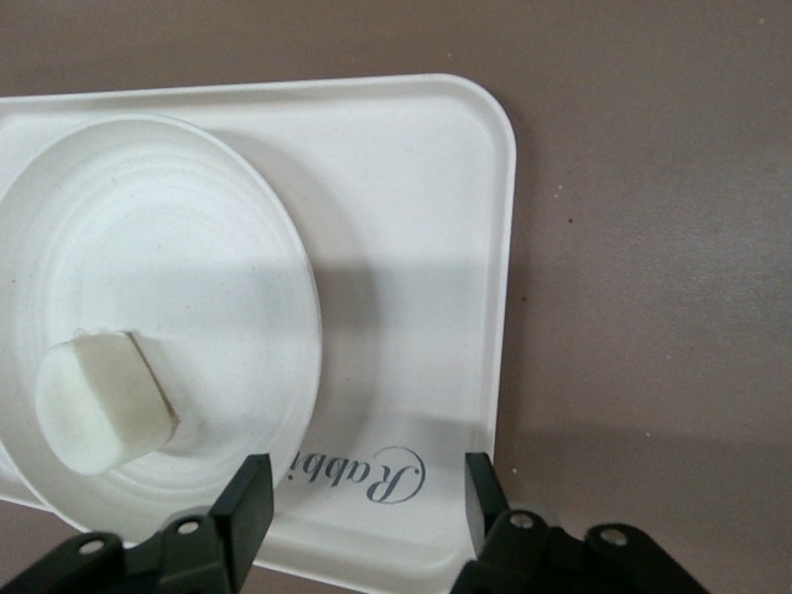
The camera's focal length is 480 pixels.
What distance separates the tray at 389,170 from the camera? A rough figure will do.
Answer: about 0.21 m
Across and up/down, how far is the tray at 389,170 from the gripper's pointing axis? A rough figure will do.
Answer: 0.01 m right, 0.11 m up
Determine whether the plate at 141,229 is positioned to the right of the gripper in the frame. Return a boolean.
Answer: false
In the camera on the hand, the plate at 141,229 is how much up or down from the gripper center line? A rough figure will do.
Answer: 0.09 m up
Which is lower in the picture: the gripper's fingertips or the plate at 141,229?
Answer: the gripper's fingertips
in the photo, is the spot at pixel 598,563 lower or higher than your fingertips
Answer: lower
